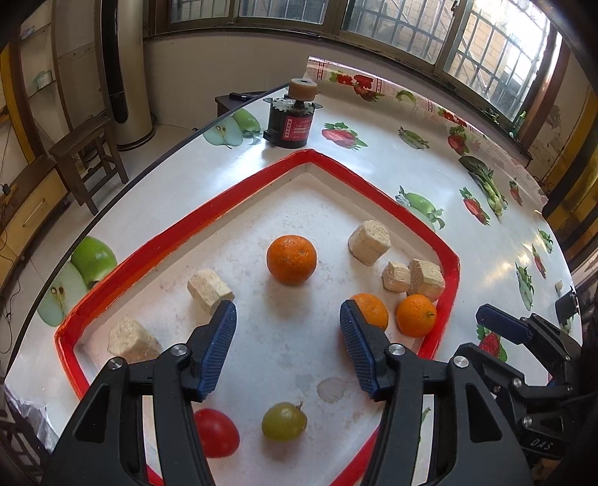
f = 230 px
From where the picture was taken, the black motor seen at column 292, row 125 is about 26.0 centimetres away.
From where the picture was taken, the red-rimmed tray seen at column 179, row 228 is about 15.9 centimetres away.
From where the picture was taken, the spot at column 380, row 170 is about 29.5 centimetres away.
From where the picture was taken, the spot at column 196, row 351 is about 7.6 centimetres away.
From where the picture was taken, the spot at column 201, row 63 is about 111.0 centimetres away.
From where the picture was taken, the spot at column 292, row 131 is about 26.7 centimetres away.
